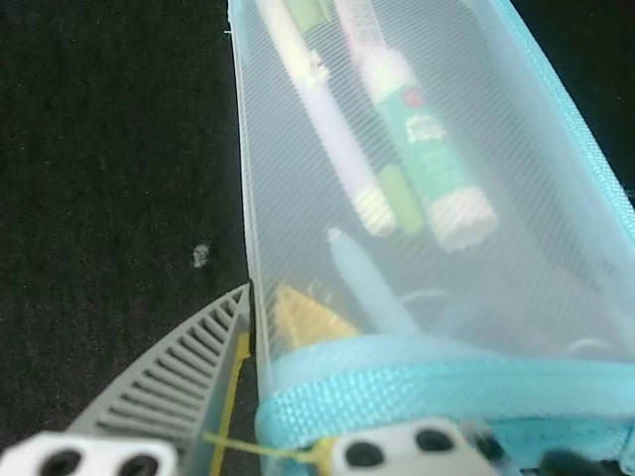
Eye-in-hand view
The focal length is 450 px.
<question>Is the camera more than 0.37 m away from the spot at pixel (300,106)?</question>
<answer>No</answer>
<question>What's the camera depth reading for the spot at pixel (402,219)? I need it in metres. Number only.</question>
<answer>0.17</answer>
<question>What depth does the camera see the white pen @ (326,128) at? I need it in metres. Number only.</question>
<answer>0.18</answer>
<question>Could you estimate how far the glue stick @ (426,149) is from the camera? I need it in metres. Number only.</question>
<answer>0.18</answer>
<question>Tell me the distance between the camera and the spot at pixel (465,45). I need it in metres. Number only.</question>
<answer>0.20</answer>
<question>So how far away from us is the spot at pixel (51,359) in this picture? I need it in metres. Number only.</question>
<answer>0.25</answer>
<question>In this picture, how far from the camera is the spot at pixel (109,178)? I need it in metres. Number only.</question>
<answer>0.24</answer>
